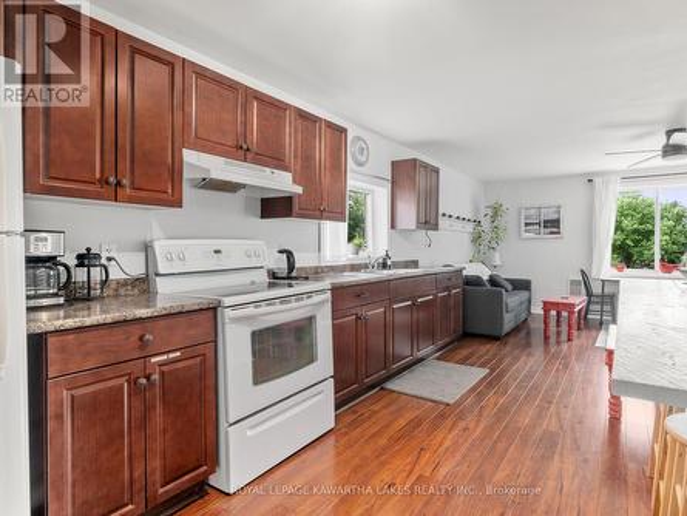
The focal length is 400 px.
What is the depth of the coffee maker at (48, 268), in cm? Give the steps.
Edges: (47, 230), (49, 305)
Actual span ≈ 30.9 cm
Apparent span = √((49 − 47)² + (305 − 230)²) = 75 px
Depth = focal length × actual span ÷ apparent span = 400 × 30.9 ÷ 75 = 164.8 cm
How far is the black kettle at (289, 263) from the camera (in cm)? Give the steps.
Edges: (274, 276), (306, 277)
Actual span ≈ 23.4 cm
Apparent span = √((306 − 274)² + (277 − 276)²) = 32 px
Depth = focal length × actual span ÷ apparent span = 400 × 23.4 ÷ 32 = 292.5 cm
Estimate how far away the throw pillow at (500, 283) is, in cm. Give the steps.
Edges: (488, 279), (513, 289)
Actual span ≈ 38.0 cm
Apparent span = √((513 − 488)² + (289 − 279)²) = 27 px
Depth = focal length × actual span ÷ apparent span = 400 × 38.0 ÷ 27 = 563.0 cm
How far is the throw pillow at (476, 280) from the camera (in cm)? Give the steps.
Edges: (463, 280), (487, 281)
Actual span ≈ 31.8 cm
Apparent span = √((487 − 463)² + (281 − 280)²) = 24 px
Depth = focal length × actual span ÷ apparent span = 400 × 31.8 ÷ 24 = 530.0 cm
